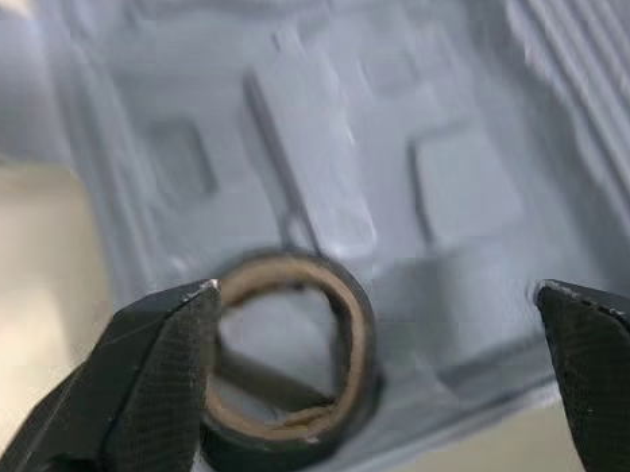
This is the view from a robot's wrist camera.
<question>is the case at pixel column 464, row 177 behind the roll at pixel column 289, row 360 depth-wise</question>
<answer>Yes</answer>
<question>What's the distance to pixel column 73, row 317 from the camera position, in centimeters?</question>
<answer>12.7 cm</answer>
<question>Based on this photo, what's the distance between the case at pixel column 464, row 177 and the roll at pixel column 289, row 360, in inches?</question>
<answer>2.6 in</answer>
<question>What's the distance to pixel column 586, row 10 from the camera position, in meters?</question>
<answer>0.142 m</answer>
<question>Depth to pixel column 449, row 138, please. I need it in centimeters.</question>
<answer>14.2 cm</answer>
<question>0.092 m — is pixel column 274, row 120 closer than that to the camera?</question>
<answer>No</answer>
